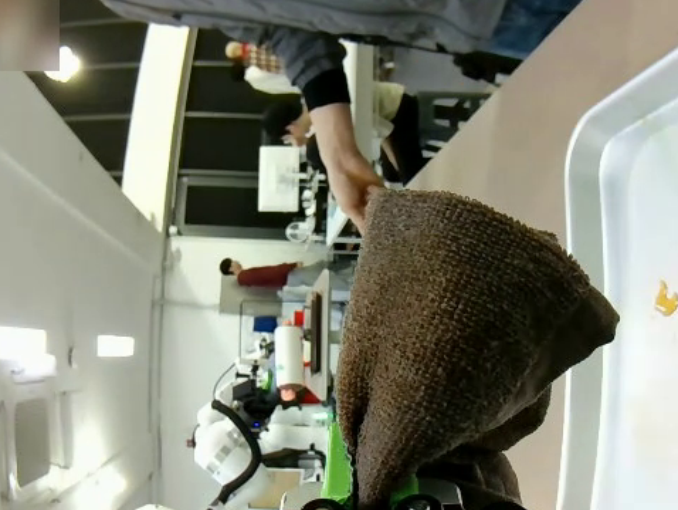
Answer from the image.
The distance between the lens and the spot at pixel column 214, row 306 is 5.75 meters.
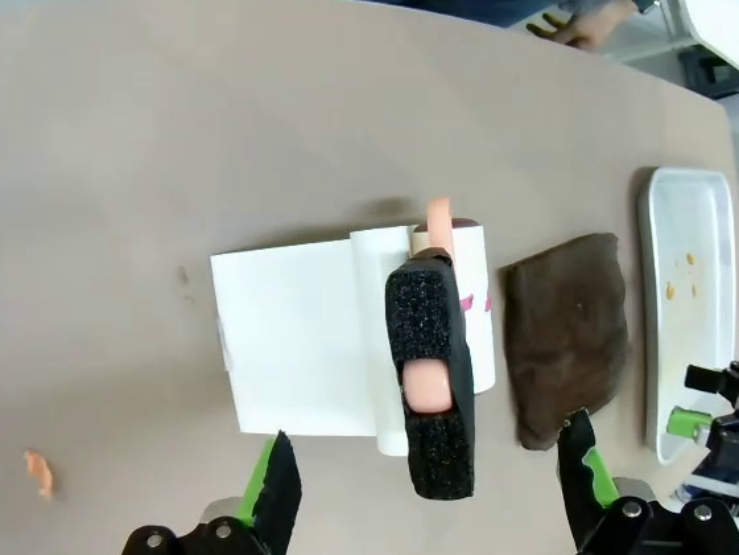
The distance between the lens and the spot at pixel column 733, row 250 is 0.60 meters.
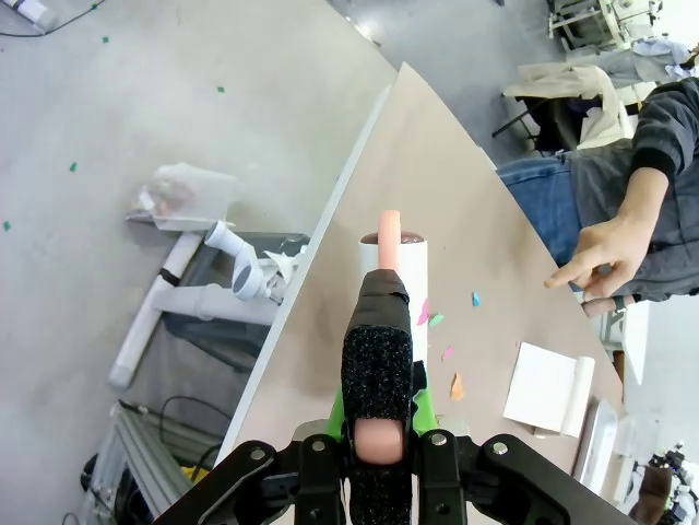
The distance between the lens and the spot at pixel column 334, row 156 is 1.42 meters.
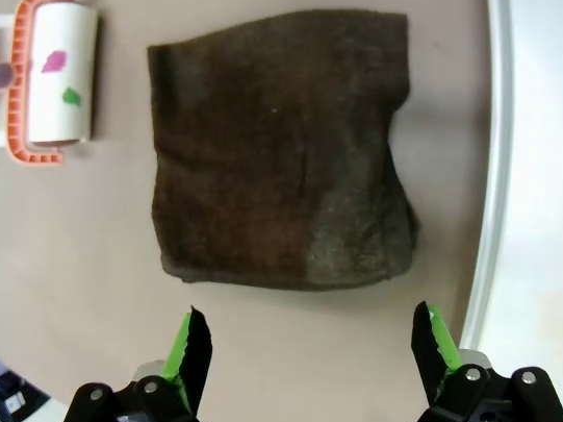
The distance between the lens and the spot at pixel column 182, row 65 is 0.23 meters.
